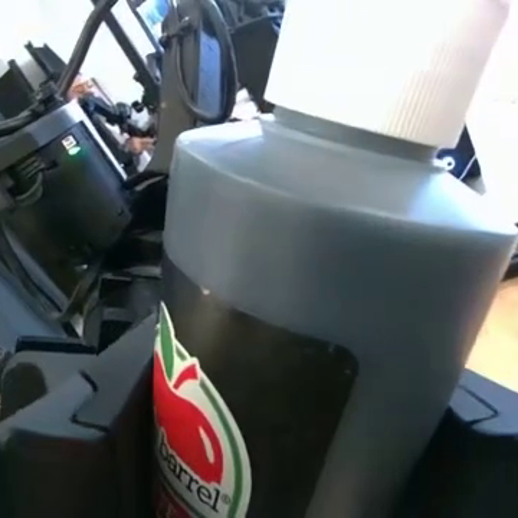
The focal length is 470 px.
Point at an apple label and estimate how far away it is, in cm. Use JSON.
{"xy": [196, 433], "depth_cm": 6.7}
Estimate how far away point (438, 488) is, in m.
0.07
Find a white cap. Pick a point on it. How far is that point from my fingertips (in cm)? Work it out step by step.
Where the fingertips would meet: pixel (266, 334), depth ≈ 10.9 cm
White cap: pixel (382, 65), depth ≈ 5.6 cm
Ahead = object depth − fingertip depth = 5.6 − 10.9 = -5.3 cm
Right of the fingertips ≈ 0.9 cm
Down from the fingertips ≈ -4.1 cm
Distance = √(ahead² + right² + down²) = √((-5.3)² + 0.9² + (-4.1)²) = 6.8 cm
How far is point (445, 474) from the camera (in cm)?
6.4
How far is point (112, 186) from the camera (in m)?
0.23
